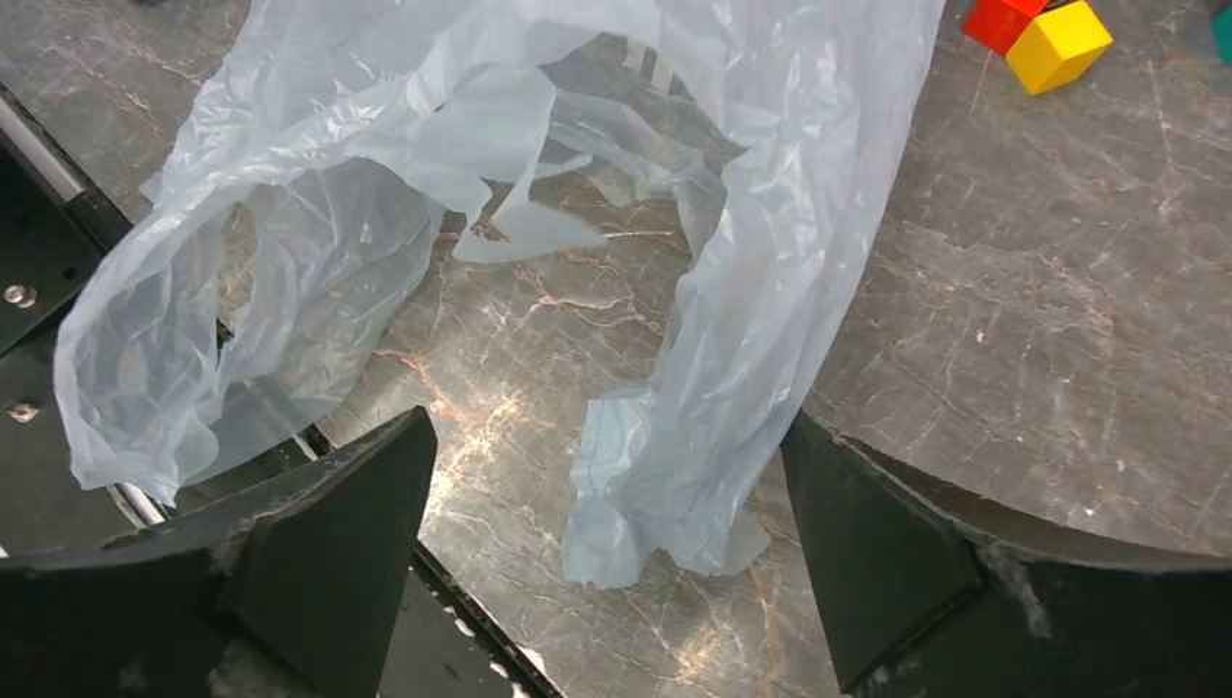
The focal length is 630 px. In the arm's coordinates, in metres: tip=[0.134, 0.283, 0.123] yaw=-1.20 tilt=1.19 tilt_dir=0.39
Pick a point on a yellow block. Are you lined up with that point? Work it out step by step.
Yellow block: pixel (1062, 42)
Spot straight below the gripper: (622, 473)
Gap right in the picture ≈ 0.198 m
Gap up in the picture ≈ 0.184 m
Picture right, in the arm's axes = (cos(yaw), sin(yaw)) = (cos(-1.20), sin(-1.20)) = (0.362, -0.932)
Picture up, in the arm's axes = (-sin(yaw), cos(yaw)) = (0.932, 0.362)
Move = gap right × picture right + gap up × picture up = 0.198 × (0.362, -0.932) + 0.184 × (0.932, 0.362) = (0.243, -0.118) m
Target = tip + move = (0.134, 0.283) + (0.243, -0.118) = (0.377, 0.165) m
Distance to move = √(0.243² + (-0.118)²) = 0.270 m
Lined up (within 0.02 m)? 0.270 ≥ 0.02, so no
